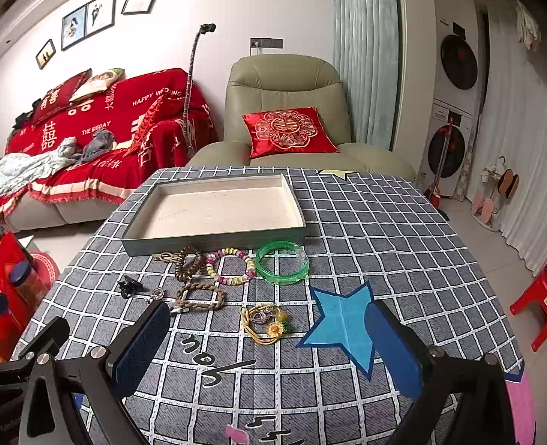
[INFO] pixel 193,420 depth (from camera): 14.2 centimeters
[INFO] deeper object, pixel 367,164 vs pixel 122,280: pixel 367,164
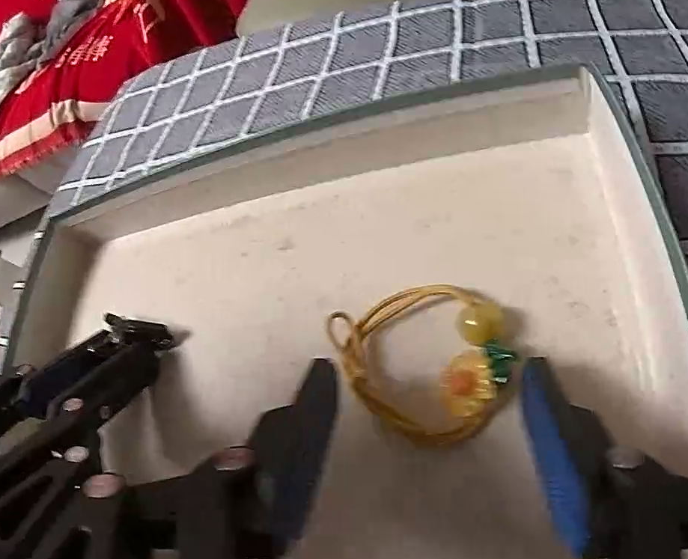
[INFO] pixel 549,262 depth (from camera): 13.9 centimeters
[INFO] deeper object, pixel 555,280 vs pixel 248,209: pixel 248,209
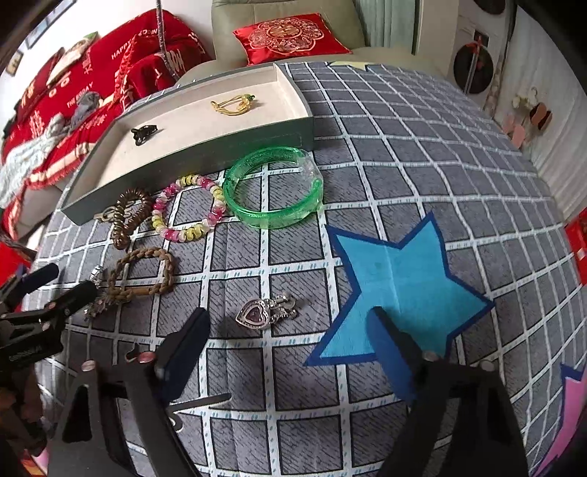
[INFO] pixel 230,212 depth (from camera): 16.1 centimeters
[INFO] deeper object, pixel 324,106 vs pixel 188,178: pixel 324,106
